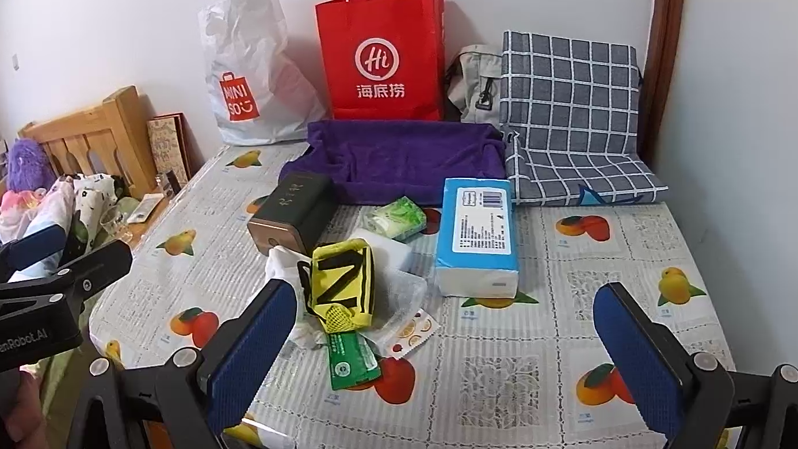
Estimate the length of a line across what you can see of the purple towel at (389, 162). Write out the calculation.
Real size ≈ 35.8 cm
Endpoints: (289, 162), (503, 164)
Apparent size = √((503 − 289)² + (164 − 162)²) = 214 px
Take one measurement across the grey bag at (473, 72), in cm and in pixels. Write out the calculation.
Real size ≈ 15.2 cm
Endpoints: (471, 122), (475, 44)
Apparent size = √((475 − 471)² + (122 − 44)²) = 78 px
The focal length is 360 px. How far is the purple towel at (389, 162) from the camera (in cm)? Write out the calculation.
Distance from the camera = focal length × real size / apparent size = 360 × 35.8 / 214 = 60.2 cm
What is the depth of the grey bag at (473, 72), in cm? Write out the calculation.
Distance from the camera = focal length × real size / apparent size = 360 × 15.2 / 78 = 70.2 cm
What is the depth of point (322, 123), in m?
0.671
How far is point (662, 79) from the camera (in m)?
0.684
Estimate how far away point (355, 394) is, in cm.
29.8
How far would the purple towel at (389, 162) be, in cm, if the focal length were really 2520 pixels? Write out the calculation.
Distance from the camera = focal length × real size / apparent size = 2520 × 35.8 / 214 = 421.6 cm
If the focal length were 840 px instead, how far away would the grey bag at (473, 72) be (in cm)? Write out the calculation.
Distance from the camera = focal length × real size / apparent size = 840 × 15.2 / 78 = 163.7 cm
